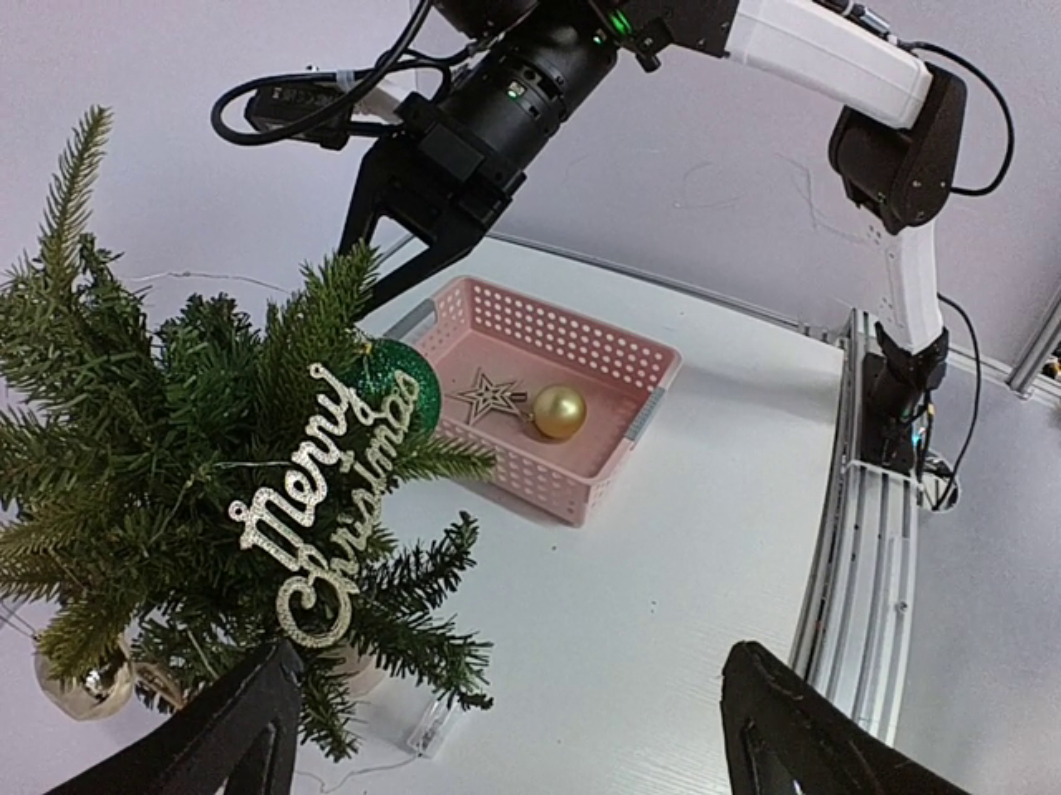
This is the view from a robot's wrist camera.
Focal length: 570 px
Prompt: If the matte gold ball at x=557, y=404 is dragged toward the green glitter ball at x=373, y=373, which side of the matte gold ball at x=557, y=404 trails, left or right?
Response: right

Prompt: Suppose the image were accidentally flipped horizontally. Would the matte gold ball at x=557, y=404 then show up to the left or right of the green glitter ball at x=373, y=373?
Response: left

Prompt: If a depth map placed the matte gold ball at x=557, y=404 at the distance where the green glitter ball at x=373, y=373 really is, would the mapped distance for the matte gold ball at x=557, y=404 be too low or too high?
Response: too low

